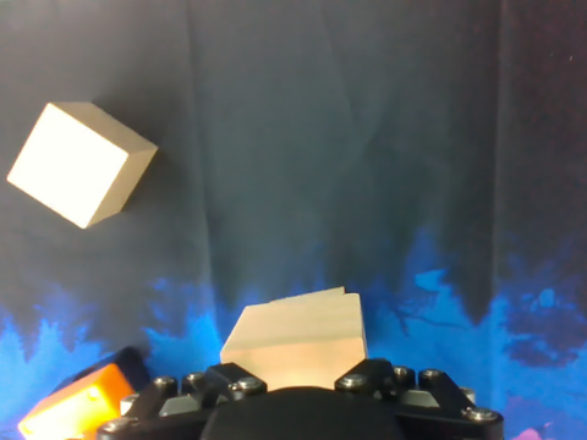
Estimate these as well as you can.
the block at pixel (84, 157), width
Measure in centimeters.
7.7 cm.
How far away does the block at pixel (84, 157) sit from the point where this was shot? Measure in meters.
0.360 m.
